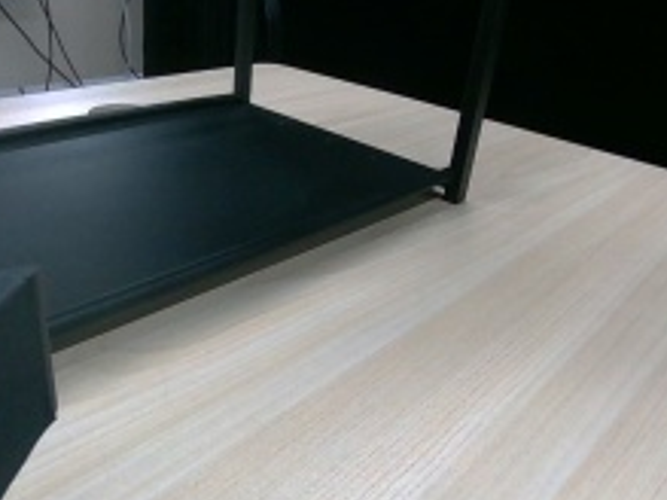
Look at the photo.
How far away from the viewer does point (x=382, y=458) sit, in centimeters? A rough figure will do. 21 centimeters
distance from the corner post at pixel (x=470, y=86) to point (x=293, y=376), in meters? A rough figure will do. 0.19 meters
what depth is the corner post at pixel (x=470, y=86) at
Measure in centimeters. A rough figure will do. 35 centimeters
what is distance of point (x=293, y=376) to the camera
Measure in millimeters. 243 millimeters
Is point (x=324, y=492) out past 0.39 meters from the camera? No
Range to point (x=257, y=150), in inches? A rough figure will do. 17 inches
